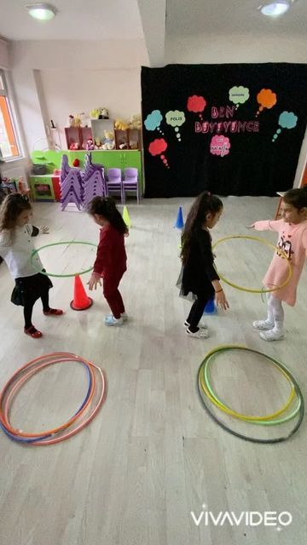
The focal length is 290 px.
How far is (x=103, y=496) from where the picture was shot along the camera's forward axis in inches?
51.8

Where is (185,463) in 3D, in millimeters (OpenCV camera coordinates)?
(157, 937, 1431)

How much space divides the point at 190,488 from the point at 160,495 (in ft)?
0.46

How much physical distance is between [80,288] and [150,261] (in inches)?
42.3

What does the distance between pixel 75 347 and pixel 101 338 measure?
0.20 metres

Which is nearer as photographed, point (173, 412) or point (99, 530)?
point (99, 530)

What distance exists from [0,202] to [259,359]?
13.9 feet

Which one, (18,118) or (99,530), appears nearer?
(99,530)

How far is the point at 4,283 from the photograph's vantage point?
3.01 metres

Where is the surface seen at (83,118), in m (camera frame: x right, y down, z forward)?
(-1.36, -3.01, 5.71)

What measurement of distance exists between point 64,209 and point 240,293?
150 inches

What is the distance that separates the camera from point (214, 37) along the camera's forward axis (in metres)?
5.09

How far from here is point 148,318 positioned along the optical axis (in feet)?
8.01

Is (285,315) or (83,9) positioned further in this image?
(83,9)

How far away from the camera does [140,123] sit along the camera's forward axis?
5641 mm

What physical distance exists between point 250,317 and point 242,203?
3798 millimetres

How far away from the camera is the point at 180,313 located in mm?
2506

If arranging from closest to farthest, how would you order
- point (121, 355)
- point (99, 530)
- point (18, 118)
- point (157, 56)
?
1. point (99, 530)
2. point (121, 355)
3. point (157, 56)
4. point (18, 118)

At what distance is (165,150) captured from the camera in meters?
5.86

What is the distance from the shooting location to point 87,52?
5.21m

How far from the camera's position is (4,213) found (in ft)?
6.07

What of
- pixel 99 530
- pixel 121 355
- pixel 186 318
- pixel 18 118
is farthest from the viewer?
pixel 18 118

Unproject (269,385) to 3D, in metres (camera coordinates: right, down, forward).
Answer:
(0.73, 0.71, 1.84)
